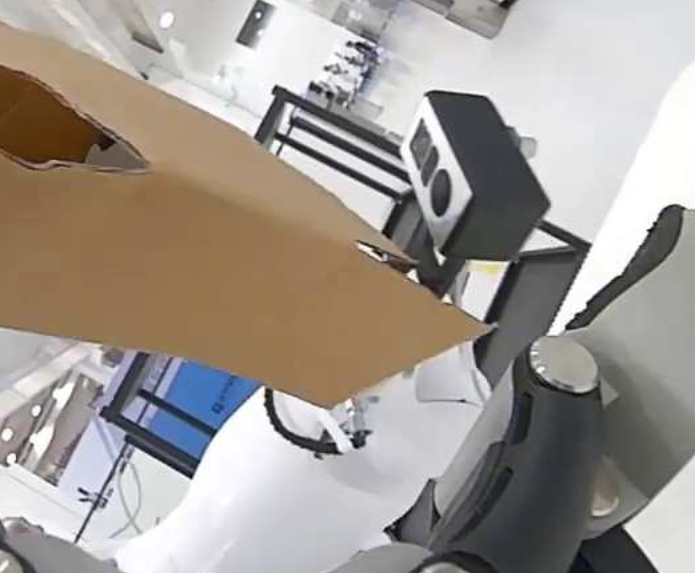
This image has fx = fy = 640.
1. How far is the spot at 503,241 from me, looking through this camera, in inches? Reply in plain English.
The spot at 503,241 lies at roughly 9.7 inches from the camera.
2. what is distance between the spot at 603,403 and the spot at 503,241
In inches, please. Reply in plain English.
A straight line from the spot at 603,403 to the spot at 503,241 would be 6.1 inches long.
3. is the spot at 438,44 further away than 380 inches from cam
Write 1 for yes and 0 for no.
0
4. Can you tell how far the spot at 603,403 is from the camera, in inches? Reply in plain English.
In this image, the depth of the spot at 603,403 is roughly 3.8 inches.
